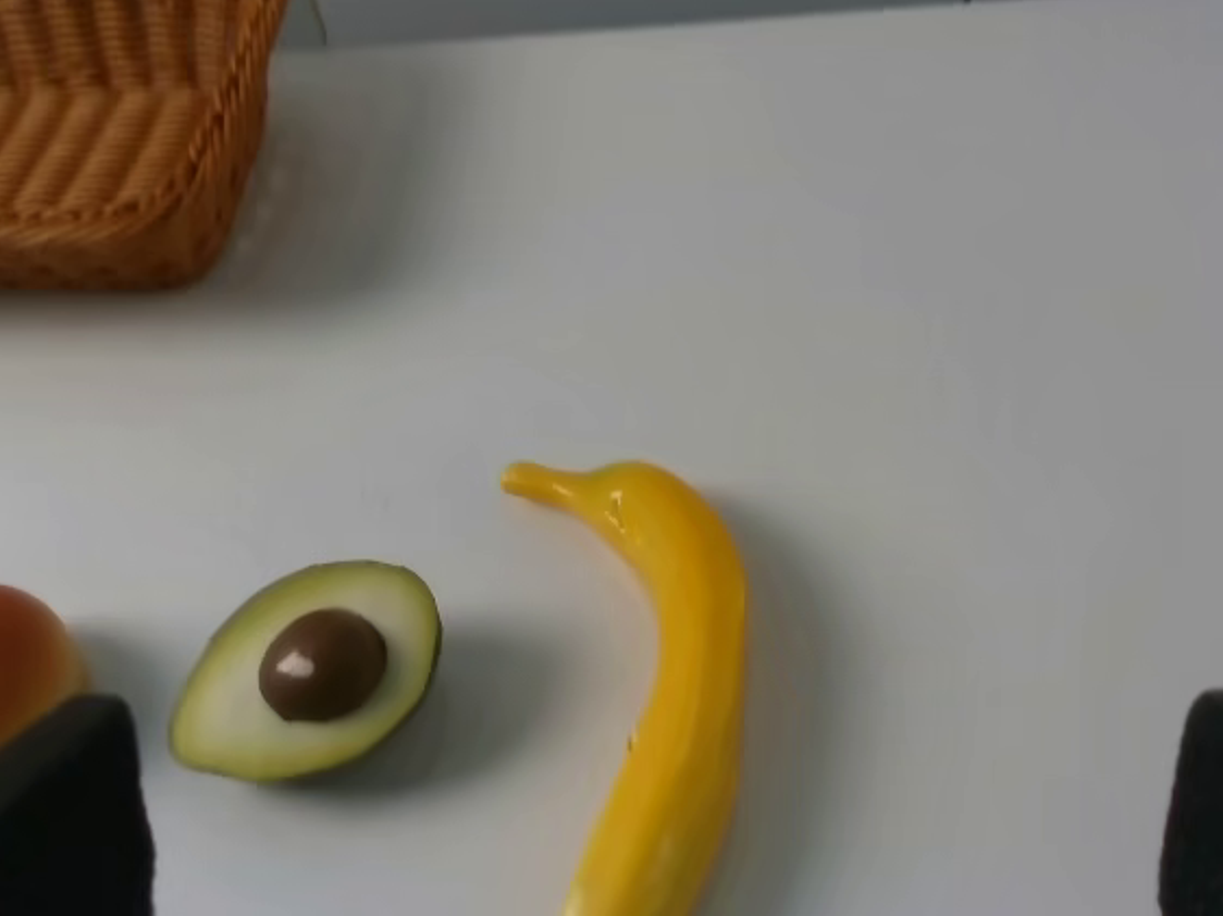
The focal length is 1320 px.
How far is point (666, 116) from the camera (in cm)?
65.8
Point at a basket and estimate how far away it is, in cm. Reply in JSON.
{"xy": [90, 94], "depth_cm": 68.8}
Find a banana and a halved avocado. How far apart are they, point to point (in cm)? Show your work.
Banana: at (660, 827), depth ≈ 36.5 cm
Halved avocado: at (323, 664), depth ≈ 40.1 cm
Offset across the image ≈ 10.7 cm
Depth offset = 40.1 - 36.5 = 3.6 cm
Straight-line distance = sqrt(offset across the image^2 + depth offset^2) = sqrt(10.7^2 + 3.6^2) = 11.3 cm
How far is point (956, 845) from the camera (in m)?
0.40
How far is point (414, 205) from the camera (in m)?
0.63
